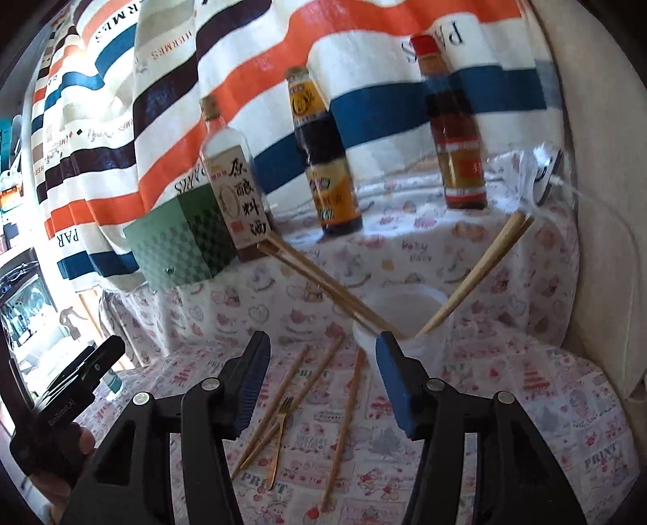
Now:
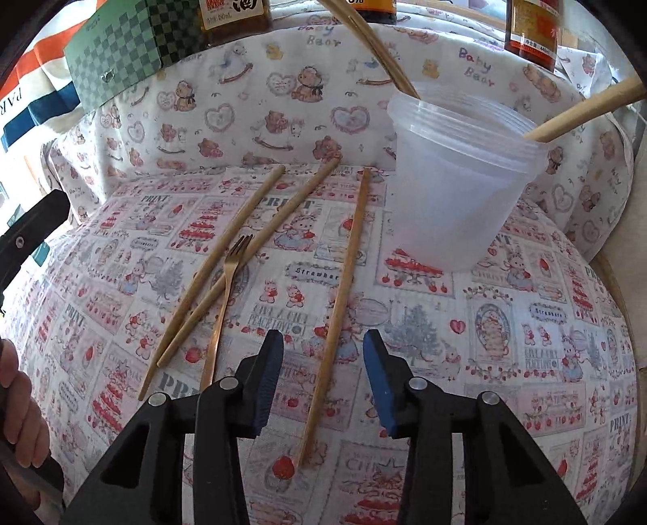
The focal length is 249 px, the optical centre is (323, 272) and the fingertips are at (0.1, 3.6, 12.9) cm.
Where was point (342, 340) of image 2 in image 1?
[345, 449]
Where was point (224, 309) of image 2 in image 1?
[280, 439]
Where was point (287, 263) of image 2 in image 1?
[314, 412]
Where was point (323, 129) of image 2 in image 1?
[328, 318]
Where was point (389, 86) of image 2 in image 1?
[363, 286]
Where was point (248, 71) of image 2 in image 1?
[272, 284]
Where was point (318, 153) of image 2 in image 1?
[329, 333]
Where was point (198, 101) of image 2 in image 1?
[242, 301]
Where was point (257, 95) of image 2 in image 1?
[281, 299]
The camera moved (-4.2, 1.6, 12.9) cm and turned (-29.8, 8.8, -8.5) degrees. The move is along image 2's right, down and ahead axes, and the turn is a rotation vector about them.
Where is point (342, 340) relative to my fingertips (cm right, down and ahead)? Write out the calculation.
In image 1: (345, 449)
Lens distortion: noticeable, but triangulation still works here
With the camera's turn undone = (345, 449) rotated by (29.8, -8.8, 8.5) degrees = (292, 295)
Parallax in x = 292 − 342 = -50 px
Pixels from centre = 292 − 323 = -31 px
Depth = (focal length × move right − pixels from centre × move ahead) / parallax = (249 × (-4.2) − (-31) × 12.9) / (-50) = (-1045.8 − (-399.9)) / (-50) = -645.9 / (-50) = 12.9 cm
Right of the camera = (x − centre x) × depth / focal length = (342 − 323) × 12.9 / 249 = 1.0 cm
Down from the camera = (y − centre y) × depth / focal length = (340 − 272) × 12.9 / 249 = 3.5 cm
Offset = (right, down, depth) − fingertips = (1.0, 3.5, 12.9) − (0.1, 3.6, 12.9) = (0.9, -0.1, 0.0) cm
Between the fingers? yes
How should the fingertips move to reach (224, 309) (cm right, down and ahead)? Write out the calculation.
In image 1: (280, 439)
Lens distortion: too large to triangulate
Depth by eye ≈ 14.5 cm
Right of the camera ≈ -6.2 cm
Down from the camera ≈ 2.3 cm
Offset = (right, down, depth) − fingertips = (-6.2, 2.3, 14.5) − (0.1, 3.6, 12.9) = (-6.3, -1.3, 1.6) cm
Between the fingers? no
